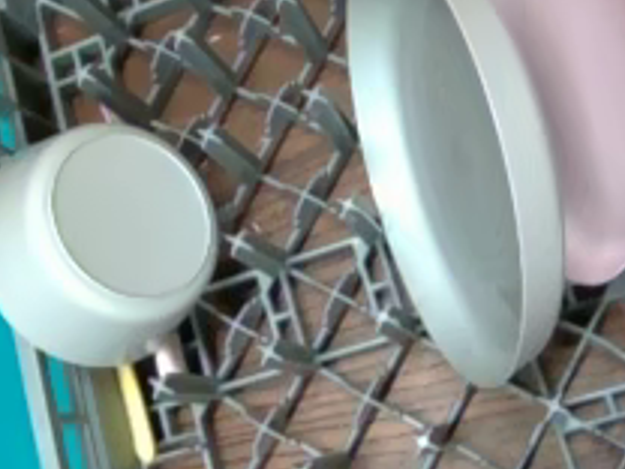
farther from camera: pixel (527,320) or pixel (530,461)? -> Pixel (530,461).
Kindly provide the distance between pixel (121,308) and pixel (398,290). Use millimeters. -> Roughly 143 mm.
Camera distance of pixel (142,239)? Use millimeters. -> Roughly 441 mm.
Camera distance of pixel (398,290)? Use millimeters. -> Roughly 493 mm.
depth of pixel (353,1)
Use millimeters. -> Roughly 438 mm.
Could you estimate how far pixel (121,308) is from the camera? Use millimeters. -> Roughly 424 mm.
